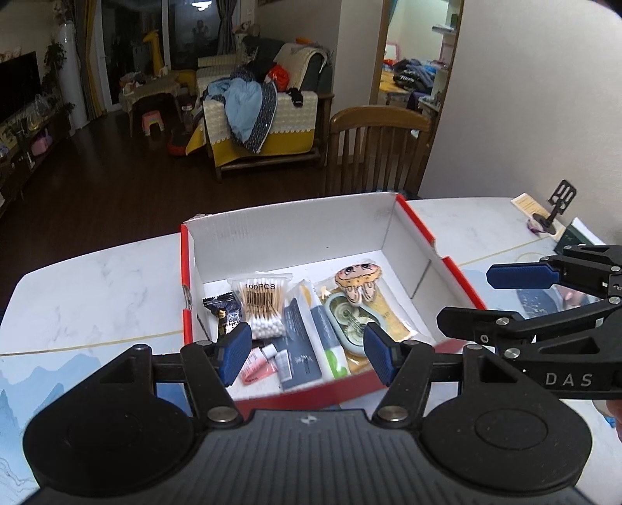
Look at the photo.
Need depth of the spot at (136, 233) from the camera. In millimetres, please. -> 1516mm.
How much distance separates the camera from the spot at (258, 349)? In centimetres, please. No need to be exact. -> 29cm.
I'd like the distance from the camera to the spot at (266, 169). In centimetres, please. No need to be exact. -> 201cm.
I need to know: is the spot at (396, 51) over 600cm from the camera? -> No.
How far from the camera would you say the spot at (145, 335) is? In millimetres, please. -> 323mm.
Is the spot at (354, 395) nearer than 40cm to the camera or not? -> Yes.
